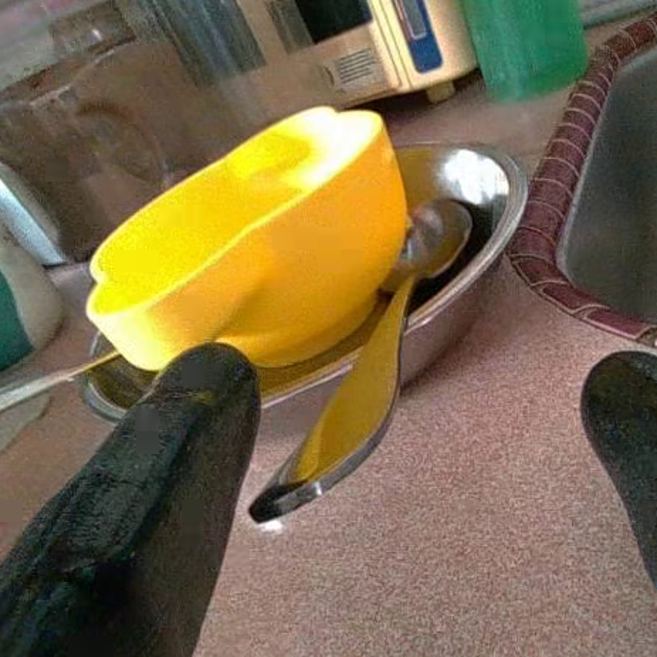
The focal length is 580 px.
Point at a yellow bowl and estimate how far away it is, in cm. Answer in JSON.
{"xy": [264, 256], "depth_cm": 15.0}
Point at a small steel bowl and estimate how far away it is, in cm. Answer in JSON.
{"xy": [476, 176], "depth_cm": 20.1}
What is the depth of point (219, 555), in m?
0.080
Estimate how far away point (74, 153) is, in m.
0.324
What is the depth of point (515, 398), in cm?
15.0
